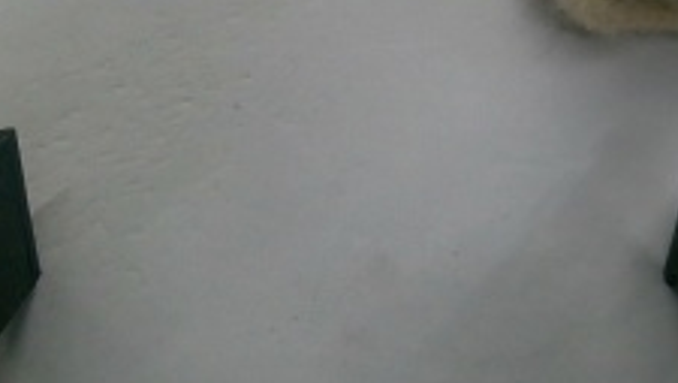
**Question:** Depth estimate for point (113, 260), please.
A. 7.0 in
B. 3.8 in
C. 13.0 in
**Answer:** B. 3.8 in

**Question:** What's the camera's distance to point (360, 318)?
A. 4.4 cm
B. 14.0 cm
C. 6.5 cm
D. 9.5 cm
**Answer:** D. 9.5 cm

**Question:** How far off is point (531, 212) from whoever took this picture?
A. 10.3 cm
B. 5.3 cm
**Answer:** A. 10.3 cm

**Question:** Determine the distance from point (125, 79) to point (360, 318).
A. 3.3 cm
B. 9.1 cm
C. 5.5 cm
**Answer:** C. 5.5 cm

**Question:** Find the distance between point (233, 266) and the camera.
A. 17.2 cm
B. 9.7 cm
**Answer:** B. 9.7 cm

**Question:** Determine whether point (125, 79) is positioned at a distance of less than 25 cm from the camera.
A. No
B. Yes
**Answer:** B. Yes

